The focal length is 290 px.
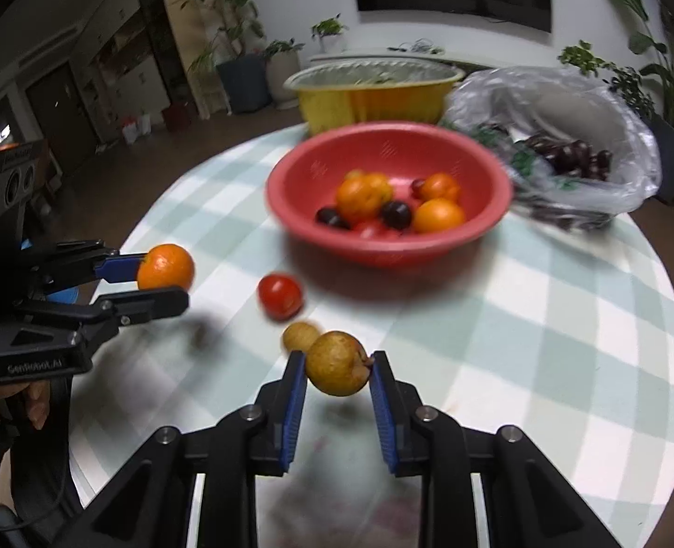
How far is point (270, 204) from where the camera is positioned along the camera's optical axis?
19.7 centimetres

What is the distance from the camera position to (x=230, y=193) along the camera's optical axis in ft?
1.083

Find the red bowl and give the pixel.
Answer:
(383, 248)

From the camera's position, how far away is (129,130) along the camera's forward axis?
262.9 centimetres

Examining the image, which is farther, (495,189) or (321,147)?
(321,147)

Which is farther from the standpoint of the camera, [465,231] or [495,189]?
[495,189]

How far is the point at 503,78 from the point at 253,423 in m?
0.388

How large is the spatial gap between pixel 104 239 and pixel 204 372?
1.782 m

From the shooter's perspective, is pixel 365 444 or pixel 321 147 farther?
pixel 321 147

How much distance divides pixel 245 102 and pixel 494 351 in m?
2.588

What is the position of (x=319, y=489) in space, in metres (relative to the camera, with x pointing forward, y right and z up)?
(0.121, -0.009, -0.114)

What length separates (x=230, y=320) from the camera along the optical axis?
0.205m

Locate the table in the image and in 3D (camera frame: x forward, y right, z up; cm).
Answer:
(547, 337), at (15.4, 14.4, -4.2)

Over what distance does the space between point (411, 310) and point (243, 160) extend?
339 millimetres

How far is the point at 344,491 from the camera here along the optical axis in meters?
0.119

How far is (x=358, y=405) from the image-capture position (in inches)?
5.92

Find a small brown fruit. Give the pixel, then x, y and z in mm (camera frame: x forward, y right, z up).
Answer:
[338,363], at (108, 1, -35)

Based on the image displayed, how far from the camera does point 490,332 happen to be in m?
0.166

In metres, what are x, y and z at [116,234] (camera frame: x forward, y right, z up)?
(1.311, -1.294, 0.248)

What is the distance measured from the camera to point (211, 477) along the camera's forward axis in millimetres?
50
